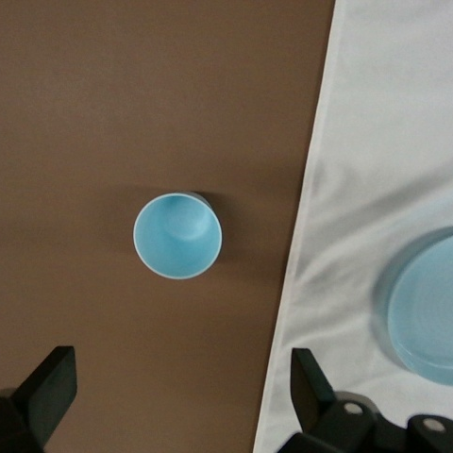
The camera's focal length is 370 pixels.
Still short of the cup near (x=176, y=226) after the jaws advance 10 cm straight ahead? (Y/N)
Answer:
Y.
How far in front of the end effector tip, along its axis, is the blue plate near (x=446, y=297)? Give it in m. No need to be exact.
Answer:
0.24
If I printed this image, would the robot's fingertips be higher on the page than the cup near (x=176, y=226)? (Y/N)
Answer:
N.
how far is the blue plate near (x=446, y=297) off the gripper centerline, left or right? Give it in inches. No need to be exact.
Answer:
11 to the right
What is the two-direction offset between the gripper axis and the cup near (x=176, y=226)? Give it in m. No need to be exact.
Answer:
0.02 to the left / 0.05 up
